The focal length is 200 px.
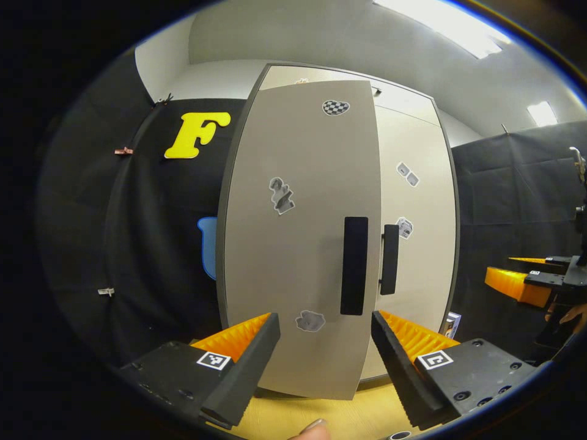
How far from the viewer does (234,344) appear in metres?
0.096

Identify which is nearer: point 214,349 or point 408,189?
point 214,349

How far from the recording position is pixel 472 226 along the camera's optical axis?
81.9 centimetres

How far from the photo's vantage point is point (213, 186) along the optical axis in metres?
0.840

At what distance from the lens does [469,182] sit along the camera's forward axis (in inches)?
33.53

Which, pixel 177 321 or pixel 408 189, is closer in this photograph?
pixel 408 189

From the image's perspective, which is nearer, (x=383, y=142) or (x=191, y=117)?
(x=383, y=142)

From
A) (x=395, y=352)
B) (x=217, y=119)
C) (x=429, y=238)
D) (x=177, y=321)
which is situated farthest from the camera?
(x=217, y=119)

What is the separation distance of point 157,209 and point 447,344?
3.300 feet

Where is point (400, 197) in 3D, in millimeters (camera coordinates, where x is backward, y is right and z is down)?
(-355, 218, -54)

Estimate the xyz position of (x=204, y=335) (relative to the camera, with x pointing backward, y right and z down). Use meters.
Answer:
(-0.769, -0.490, 0.655)

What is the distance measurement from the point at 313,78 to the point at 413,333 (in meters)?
0.604

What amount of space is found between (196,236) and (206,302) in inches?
13.80

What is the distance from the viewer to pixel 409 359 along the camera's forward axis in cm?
6.2

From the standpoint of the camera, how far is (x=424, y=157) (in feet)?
1.216

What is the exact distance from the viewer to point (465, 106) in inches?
47.14

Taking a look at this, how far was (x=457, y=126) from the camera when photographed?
1.467 meters

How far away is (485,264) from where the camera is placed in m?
0.684

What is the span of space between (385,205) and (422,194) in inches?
4.29

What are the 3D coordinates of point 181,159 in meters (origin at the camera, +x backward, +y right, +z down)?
(-0.802, -0.555, -0.330)

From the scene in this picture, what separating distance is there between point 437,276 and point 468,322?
96.1 centimetres

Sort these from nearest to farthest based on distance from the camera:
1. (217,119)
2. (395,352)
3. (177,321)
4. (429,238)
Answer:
1. (395,352)
2. (429,238)
3. (177,321)
4. (217,119)

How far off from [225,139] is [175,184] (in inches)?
13.66
